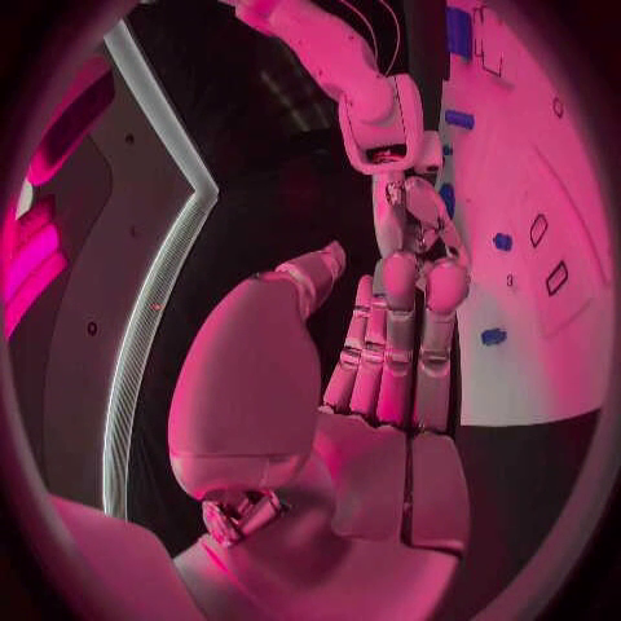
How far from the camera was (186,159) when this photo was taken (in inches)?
29.84

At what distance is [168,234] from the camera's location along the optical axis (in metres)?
0.826

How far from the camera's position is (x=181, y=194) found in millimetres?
828

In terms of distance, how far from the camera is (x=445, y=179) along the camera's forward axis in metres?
0.220

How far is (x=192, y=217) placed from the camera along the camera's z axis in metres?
0.920

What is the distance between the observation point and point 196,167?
828mm

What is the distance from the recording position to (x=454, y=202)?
20.6 centimetres
